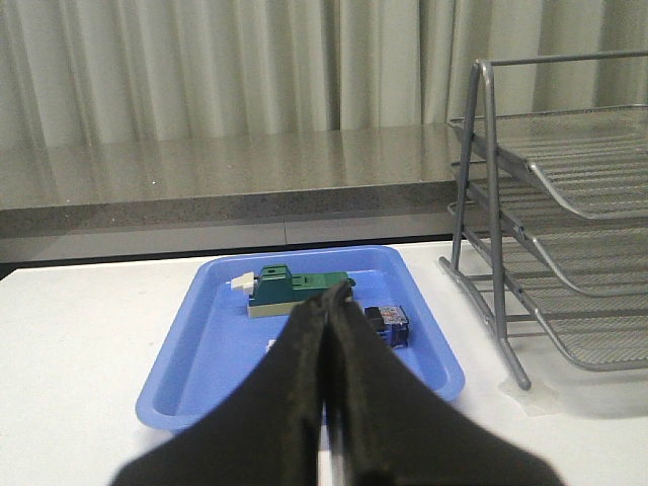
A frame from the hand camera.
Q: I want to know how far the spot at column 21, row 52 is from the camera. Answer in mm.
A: ~1144 millimeters
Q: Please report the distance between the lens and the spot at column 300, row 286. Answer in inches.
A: ~22.1 inches
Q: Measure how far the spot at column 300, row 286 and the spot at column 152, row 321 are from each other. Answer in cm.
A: ~17.8 centimeters
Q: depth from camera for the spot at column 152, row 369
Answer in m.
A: ~0.435 meters
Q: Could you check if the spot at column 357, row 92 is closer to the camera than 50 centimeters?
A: no
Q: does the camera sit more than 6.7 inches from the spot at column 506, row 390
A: yes
